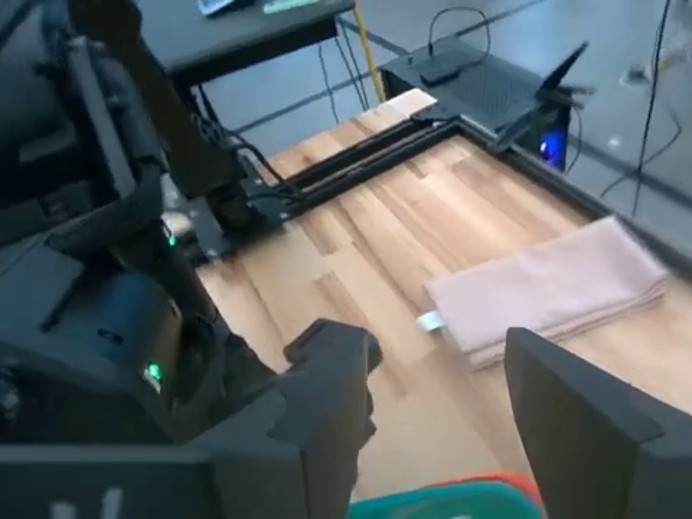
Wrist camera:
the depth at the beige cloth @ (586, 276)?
19.9 in.
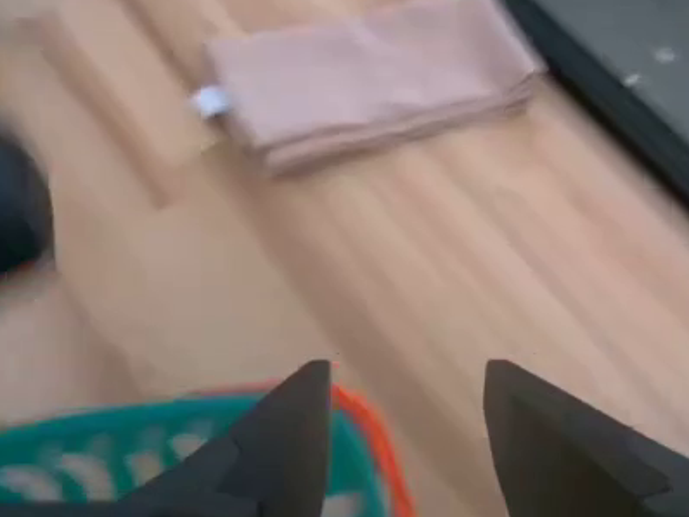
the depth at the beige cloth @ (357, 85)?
16.4 in.
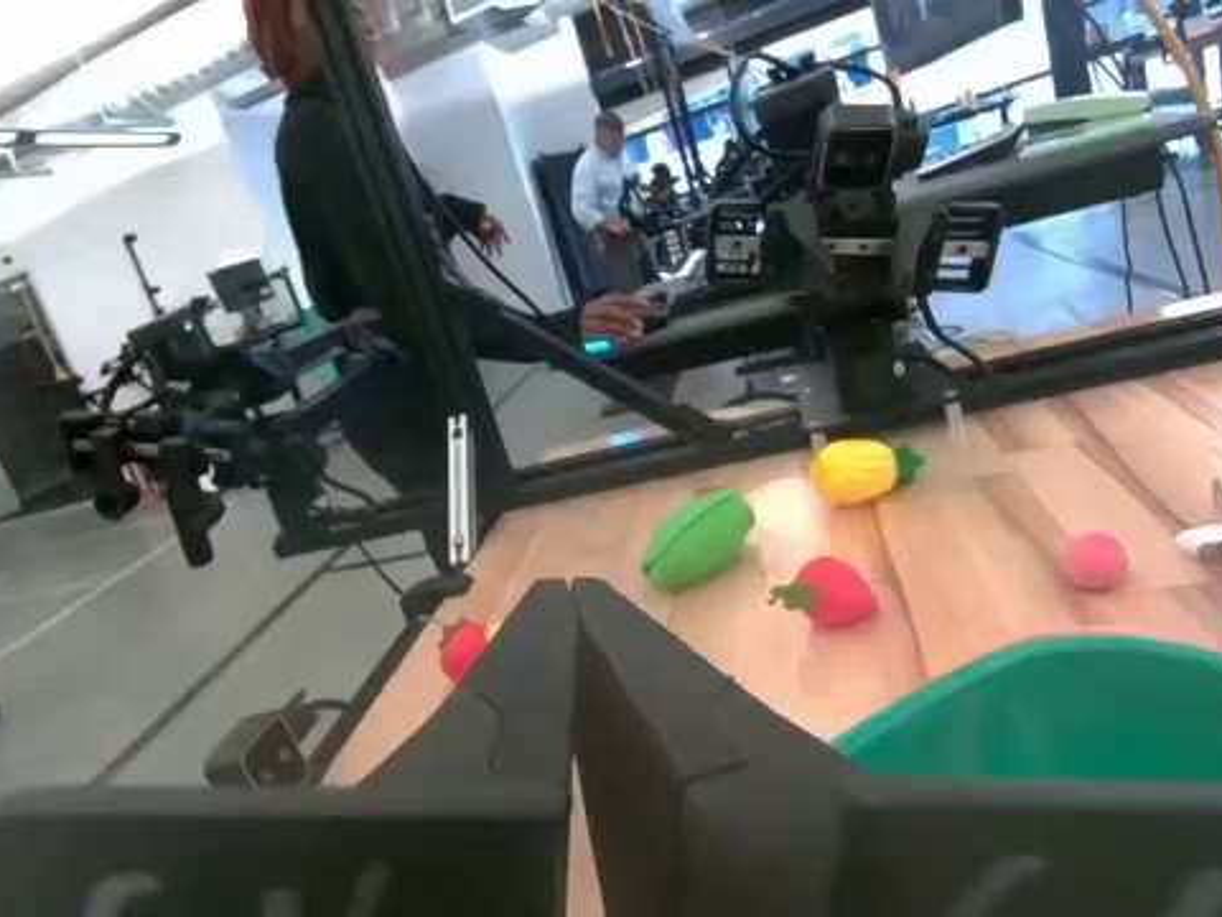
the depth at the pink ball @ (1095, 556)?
16.1 in.
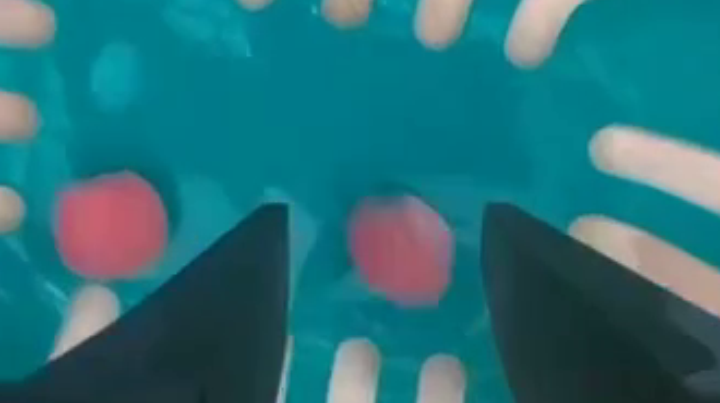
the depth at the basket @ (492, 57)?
7.7 in.
